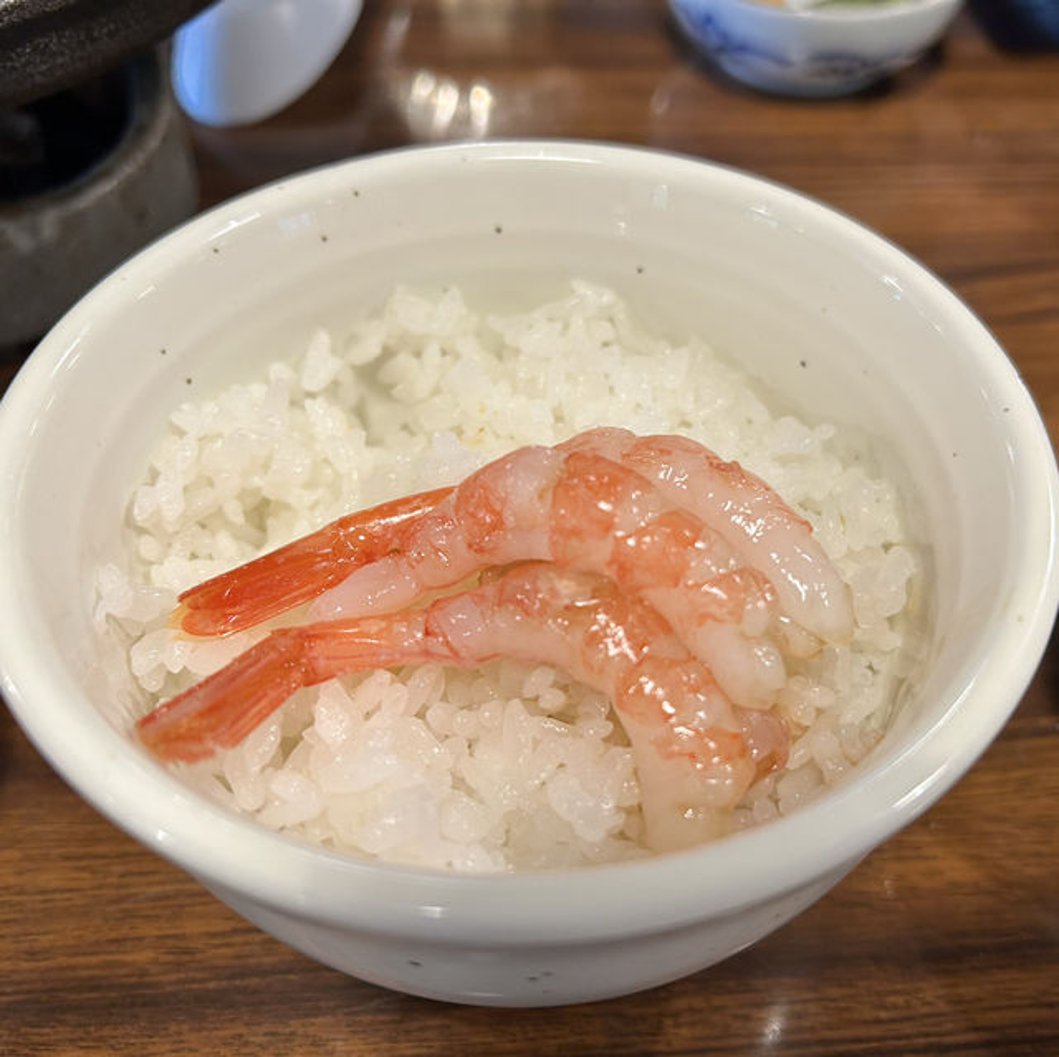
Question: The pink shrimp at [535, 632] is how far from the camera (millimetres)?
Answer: 178 mm.

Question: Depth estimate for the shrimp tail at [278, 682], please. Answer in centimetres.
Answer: 17.6 cm.

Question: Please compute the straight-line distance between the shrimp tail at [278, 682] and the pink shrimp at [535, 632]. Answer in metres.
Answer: 0.025 m.

